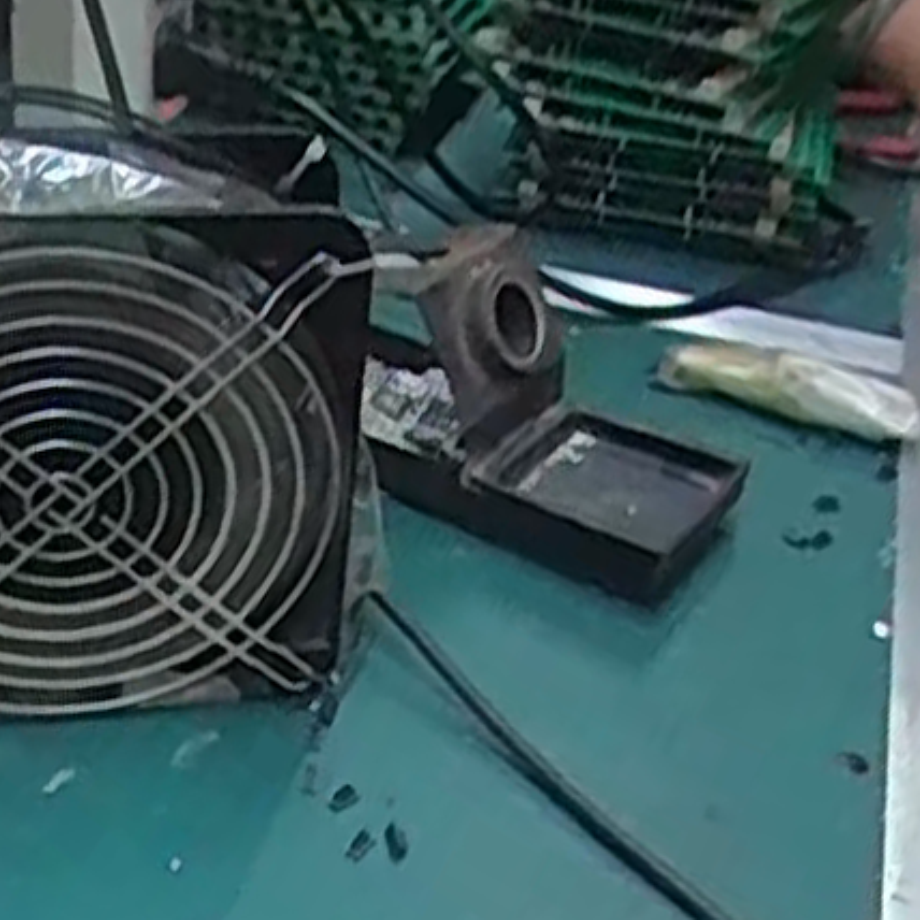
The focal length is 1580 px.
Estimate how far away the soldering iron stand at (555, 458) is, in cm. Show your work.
Edge pixels: (413, 271), (699, 560)
Physical size ≈ 13.3 cm
Size in the image = sqrt((699 - 413)^2 + (560 - 271)^2) = 407 px
Distance from the camera = focal length * physical size / size in the image = 1580 * 13.3 / 407 = 51.6 cm
